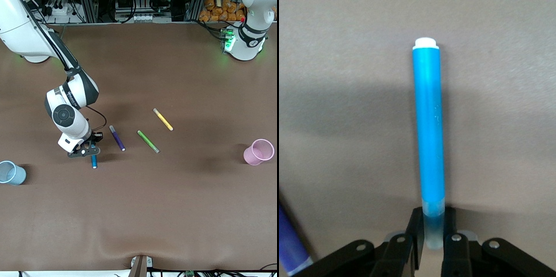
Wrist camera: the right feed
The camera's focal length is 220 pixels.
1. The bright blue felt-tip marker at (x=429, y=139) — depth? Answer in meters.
0.130 m
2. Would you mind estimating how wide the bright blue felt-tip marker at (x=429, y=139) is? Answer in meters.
0.015 m
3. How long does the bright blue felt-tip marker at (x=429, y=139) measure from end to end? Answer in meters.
0.134 m
